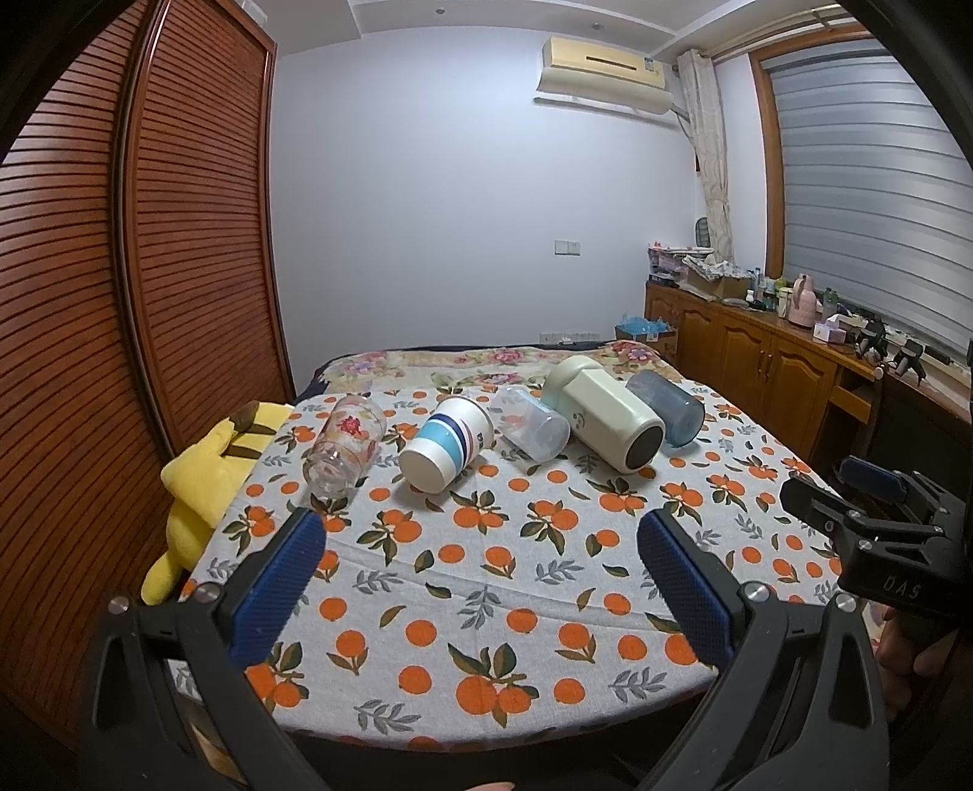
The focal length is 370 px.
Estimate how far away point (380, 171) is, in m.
1.829
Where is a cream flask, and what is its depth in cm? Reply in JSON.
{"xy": [603, 418], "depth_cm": 36.0}
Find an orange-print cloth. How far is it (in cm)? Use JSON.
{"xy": [488, 578], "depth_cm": 25.5}
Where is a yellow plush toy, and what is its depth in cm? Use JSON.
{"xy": [204, 480], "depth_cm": 44.2}
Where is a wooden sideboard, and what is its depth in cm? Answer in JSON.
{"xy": [760, 347], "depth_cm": 133.3}
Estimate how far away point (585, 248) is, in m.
2.174
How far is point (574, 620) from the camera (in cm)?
21.8
